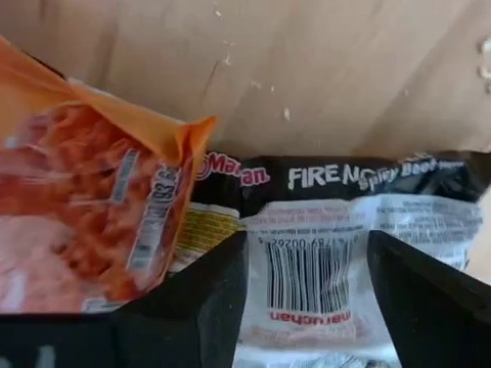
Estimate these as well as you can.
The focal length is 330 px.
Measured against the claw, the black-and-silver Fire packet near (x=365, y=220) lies right.
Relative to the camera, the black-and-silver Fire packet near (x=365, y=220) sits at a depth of 4 inches.
